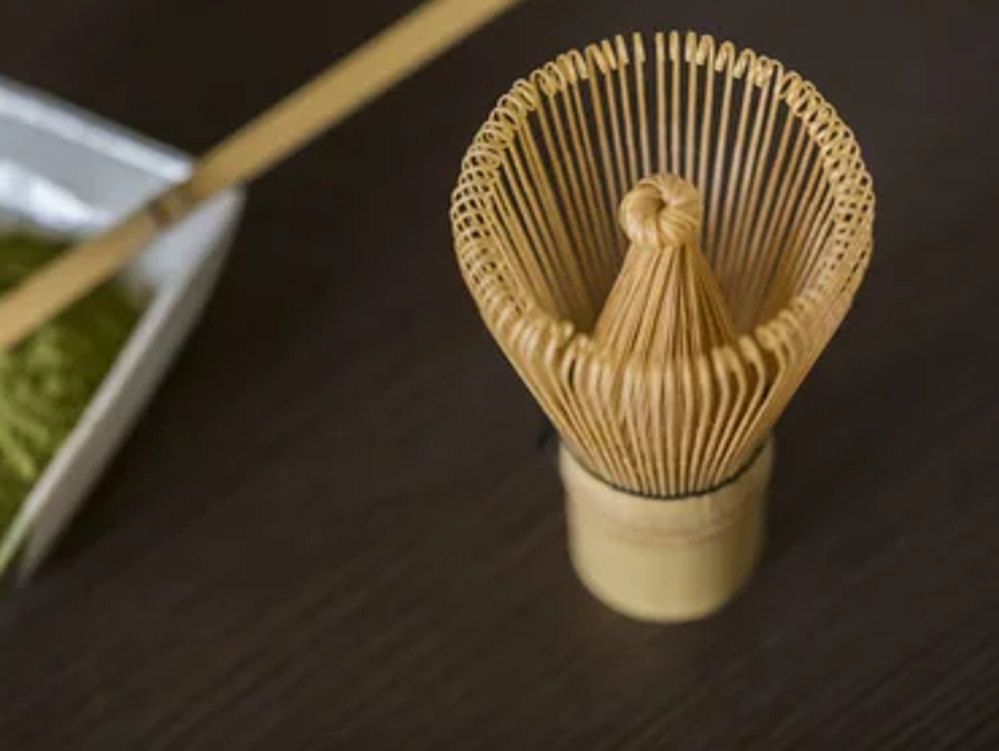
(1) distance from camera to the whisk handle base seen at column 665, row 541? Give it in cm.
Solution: Approximately 41.4 cm.
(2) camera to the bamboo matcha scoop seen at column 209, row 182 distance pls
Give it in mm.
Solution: Roughly 458 mm.
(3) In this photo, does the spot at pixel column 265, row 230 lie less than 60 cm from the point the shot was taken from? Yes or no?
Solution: yes
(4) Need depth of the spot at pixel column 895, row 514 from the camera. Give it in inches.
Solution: 17.3 in or so.
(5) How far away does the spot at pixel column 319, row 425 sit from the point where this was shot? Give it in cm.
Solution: Roughly 45.9 cm.
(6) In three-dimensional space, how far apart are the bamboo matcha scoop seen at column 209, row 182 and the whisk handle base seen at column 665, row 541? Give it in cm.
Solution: They're about 9.2 cm apart.
